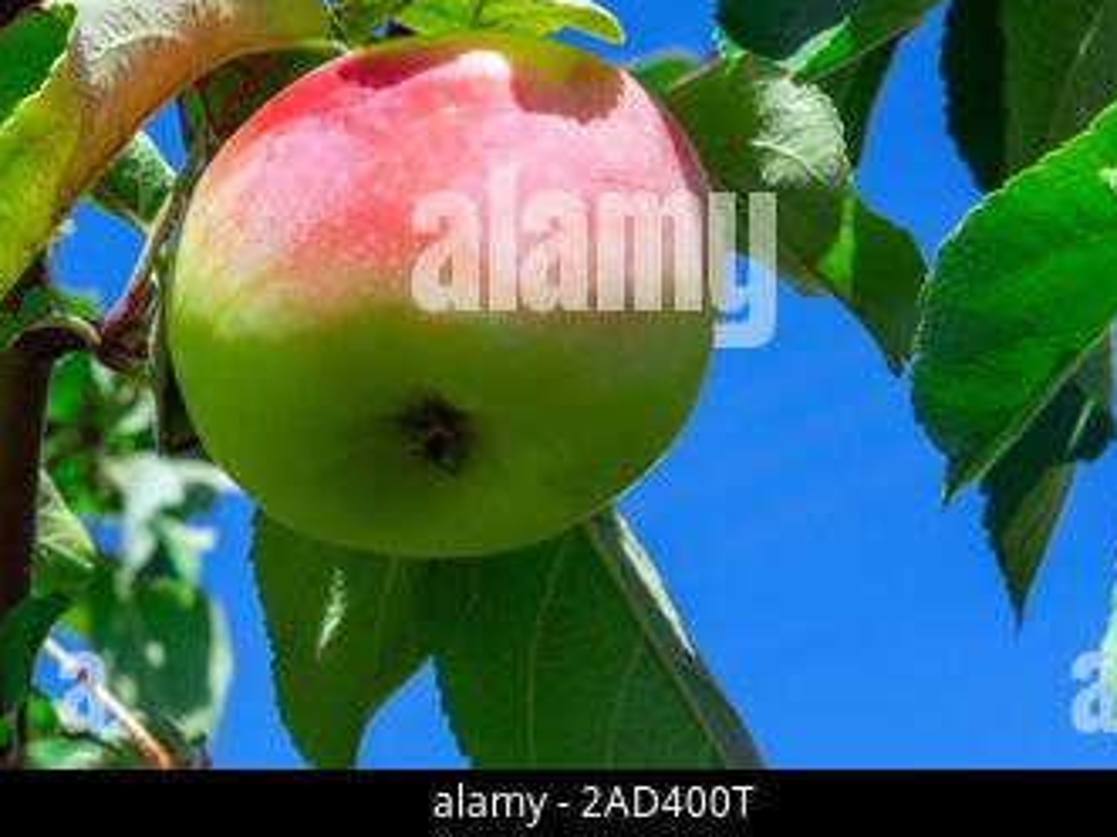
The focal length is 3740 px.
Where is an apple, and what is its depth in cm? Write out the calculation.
Position in the image: (443, 298)
Edge pixels: (214, 453), (679, 136)
Size in pixels = √((679 - 214)² + (453 - 136)²) = 563 px
Actual size ≈ 7.4 cm
Depth = focal length · actual size / size in pixels = 3740 · 7.4 / 563 = 49.2 cm
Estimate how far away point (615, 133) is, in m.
0.499
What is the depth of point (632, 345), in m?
0.487
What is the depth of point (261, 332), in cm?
48.6
